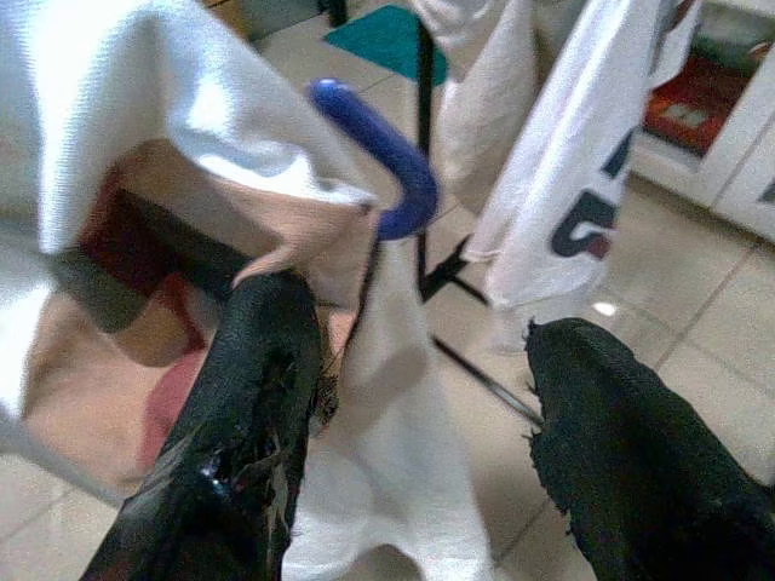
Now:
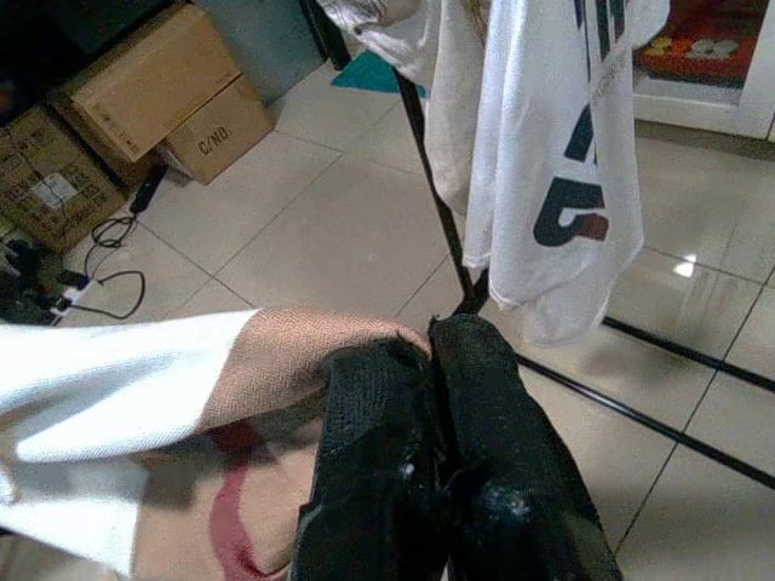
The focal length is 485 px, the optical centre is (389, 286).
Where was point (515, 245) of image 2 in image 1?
[529, 247]
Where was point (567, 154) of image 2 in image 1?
[601, 170]
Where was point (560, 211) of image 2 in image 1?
[576, 223]
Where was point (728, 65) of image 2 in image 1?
[697, 134]
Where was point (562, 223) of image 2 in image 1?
[574, 236]
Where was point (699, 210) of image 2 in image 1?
[641, 257]
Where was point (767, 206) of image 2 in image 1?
[696, 268]
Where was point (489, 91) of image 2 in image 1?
[559, 85]
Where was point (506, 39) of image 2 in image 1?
[598, 38]
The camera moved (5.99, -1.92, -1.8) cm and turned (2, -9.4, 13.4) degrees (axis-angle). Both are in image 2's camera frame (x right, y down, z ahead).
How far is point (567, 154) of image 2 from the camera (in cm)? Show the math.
Match in image 1: (601, 170)
Lens distortion: small
Without the rotation = (601, 170) rotated by (-2, 9.4, -13.4) degrees = (666, 119)
Disparity in x = 666 - 567 = 99 px
Pixels from centre = 666 - 389 = 277 px
Depth = (focal length × move right - pixels from centre × move ahead) / disparity = (485 × 5.99 - 277 × (-1.8)) / 99 = (2905.15 - (-498.6)) / 99 = 3403.75 / 99 = 34.4 cm
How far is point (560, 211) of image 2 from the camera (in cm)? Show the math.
Match in image 1: (576, 223)
Lens distortion: small
Without the rotation = (576, 223) rotated by (-2, 9.4, -13.4) degrees = (652, 181)
Disparity in x = 652 - 560 = 92 px
Pixels from centre = 652 - 389 = 263 px
Depth = (focal length × move right - pixels from centre × move ahead) / disparity = (485 × 5.99 - 263 × (-1.8)) / 92 = (2905.15 - (-473.4)) / 92 = 3378.55 / 92 = 36.7 cm
